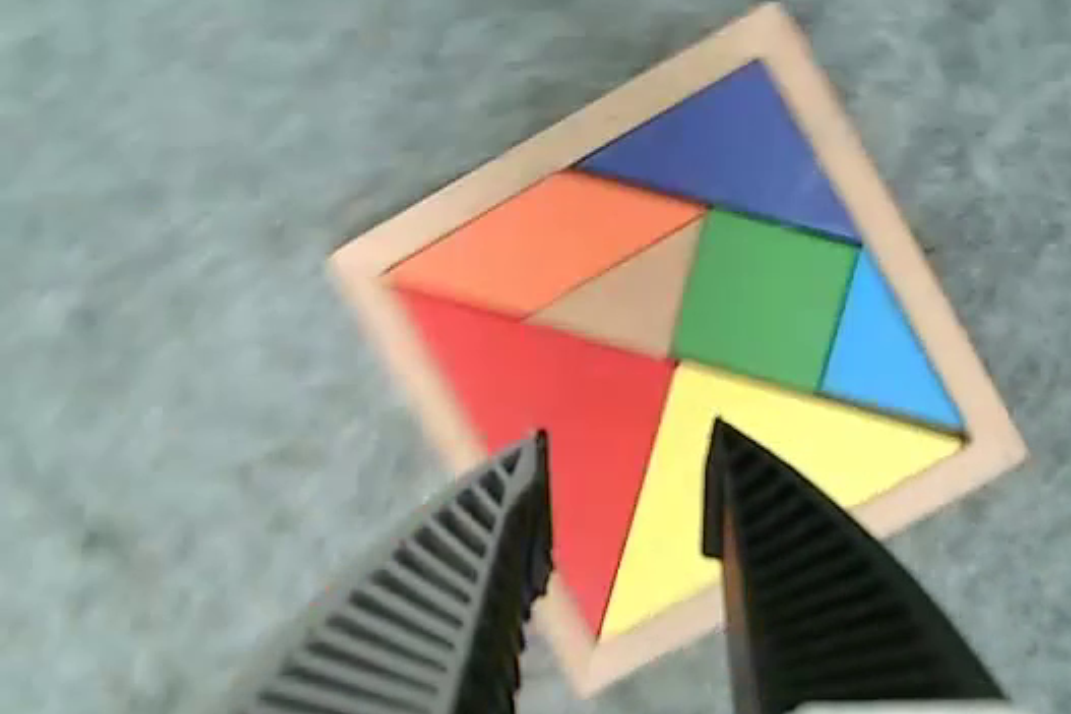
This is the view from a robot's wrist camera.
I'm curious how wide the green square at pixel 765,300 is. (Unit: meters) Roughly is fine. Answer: Around 0.04 meters.
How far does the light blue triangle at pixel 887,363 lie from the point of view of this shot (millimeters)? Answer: Around 213 millimeters.
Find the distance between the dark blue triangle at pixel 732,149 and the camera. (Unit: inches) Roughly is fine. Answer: Around 8 inches.
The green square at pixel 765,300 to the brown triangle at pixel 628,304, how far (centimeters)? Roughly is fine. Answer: Around 3 centimeters.
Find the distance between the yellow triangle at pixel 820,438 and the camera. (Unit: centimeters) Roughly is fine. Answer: Around 21 centimeters.
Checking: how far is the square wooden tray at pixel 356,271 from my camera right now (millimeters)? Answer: Around 216 millimeters.
